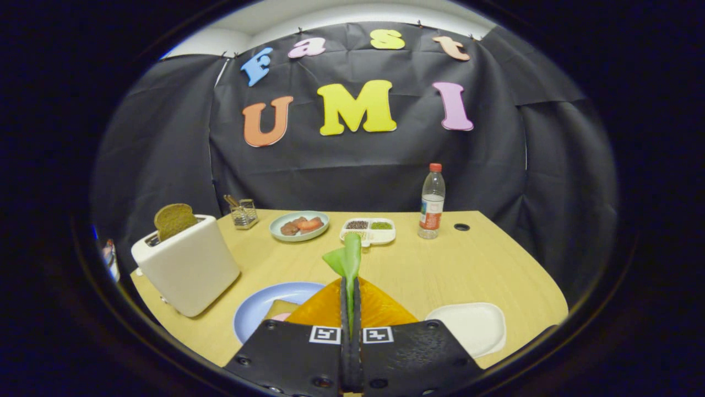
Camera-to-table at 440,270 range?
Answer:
Looks like 33.4 cm.
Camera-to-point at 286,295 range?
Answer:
Looks like 26.1 cm.
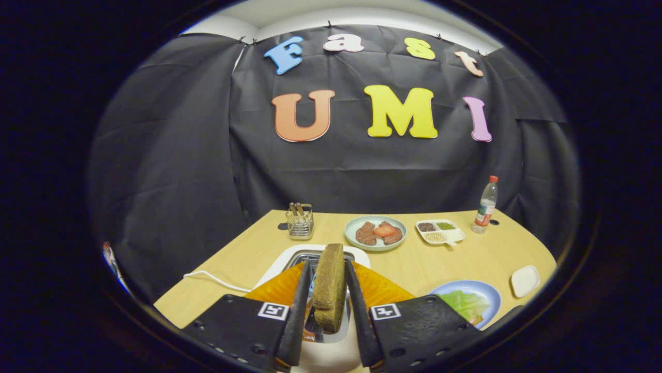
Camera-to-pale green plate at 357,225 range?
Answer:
Looks like 58.3 cm.
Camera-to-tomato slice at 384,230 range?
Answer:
Looks like 51.6 cm.
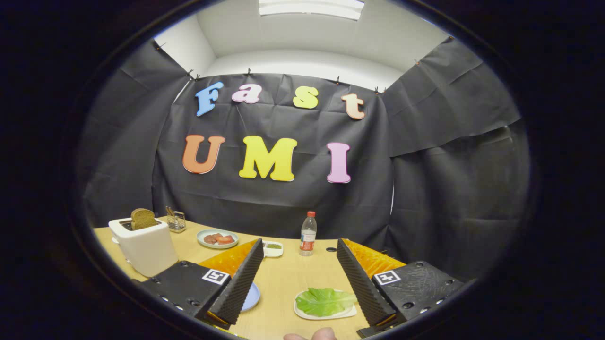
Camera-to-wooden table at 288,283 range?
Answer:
Looks like 34.4 cm.
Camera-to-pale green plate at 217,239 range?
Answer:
Looks like 55.5 cm.
